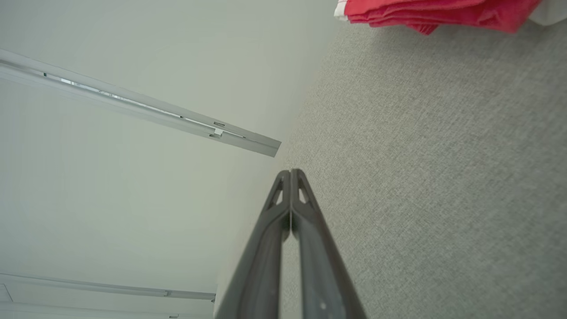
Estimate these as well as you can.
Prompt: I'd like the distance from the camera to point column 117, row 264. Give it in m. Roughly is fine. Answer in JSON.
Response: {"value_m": 1.02}

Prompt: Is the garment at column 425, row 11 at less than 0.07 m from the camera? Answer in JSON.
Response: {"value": false}

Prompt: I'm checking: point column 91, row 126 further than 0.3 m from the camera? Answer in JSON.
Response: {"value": true}

